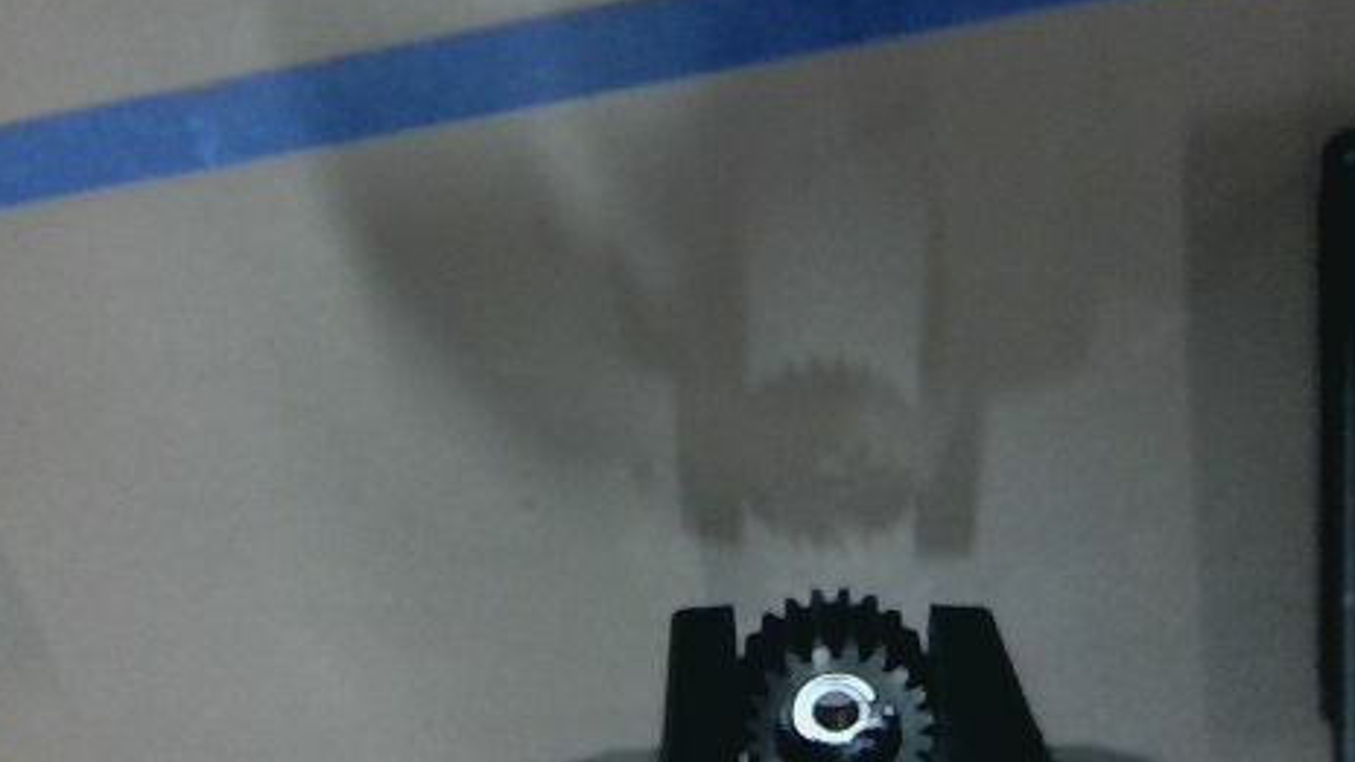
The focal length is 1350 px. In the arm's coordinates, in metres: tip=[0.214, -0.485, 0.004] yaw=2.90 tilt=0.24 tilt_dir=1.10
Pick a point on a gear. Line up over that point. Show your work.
Gear: at (839, 713)
Spot straight below the gripper: (831, 692)
Error right in the picture: about 0.001 m
Error up in the picture: about 0.005 m
Picture right, in the arm's axes = (cos(yaw), sin(yaw)) = (cos(2.90), sin(2.90)) = (-0.971, 0.239)
Picture up, in the arm's axes = (-sin(yaw), cos(yaw)) = (-0.239, -0.971)
Move = error right * picture right + error up * picture up = 0.001 * (-0.971, 0.239) + 0.005 * (-0.239, -0.971) = (-0.002, -0.005) m
Target = tip + move = (0.214, -0.485) + (-0.002, -0.005) = (0.212, -0.490) m
Distance to move = sqrt((-0.002)^2 + (-0.005)^2) = 0.005 m
Lined up before moving (within 0.02 m)? 0.005 < 0.02, so yes
